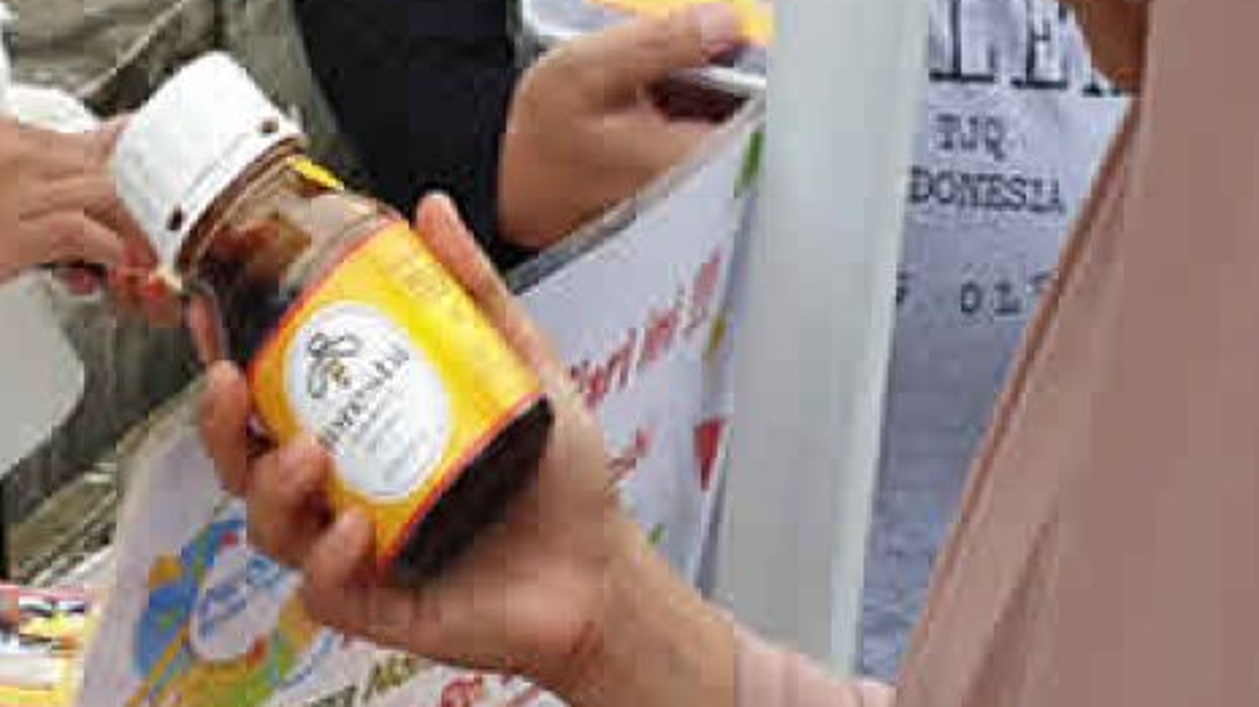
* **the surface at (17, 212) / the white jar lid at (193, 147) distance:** 43 cm
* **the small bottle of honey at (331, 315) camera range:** 132 cm
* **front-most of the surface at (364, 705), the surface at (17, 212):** The surface at (364, 705)
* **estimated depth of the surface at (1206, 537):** 120 cm
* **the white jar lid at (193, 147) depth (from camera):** 138 cm
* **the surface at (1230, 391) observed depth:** 119 cm
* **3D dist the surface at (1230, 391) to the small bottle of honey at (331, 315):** 25 cm
